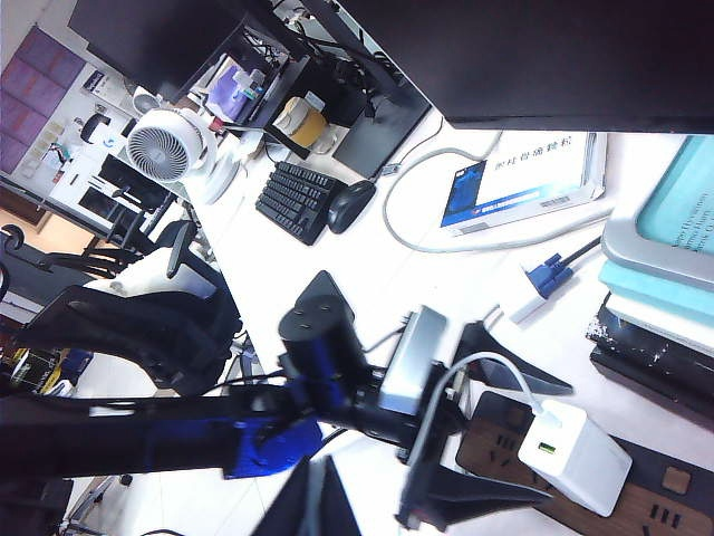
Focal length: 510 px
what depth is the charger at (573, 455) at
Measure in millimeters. around 306 mm
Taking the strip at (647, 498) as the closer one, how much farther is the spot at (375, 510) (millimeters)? around 197 mm
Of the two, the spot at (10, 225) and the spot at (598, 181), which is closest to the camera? the spot at (598, 181)
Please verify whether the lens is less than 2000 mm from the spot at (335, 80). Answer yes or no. yes
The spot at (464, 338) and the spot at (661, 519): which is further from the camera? the spot at (464, 338)
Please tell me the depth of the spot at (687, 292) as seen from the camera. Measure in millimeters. around 307 mm
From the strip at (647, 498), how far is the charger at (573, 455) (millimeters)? around 68 mm
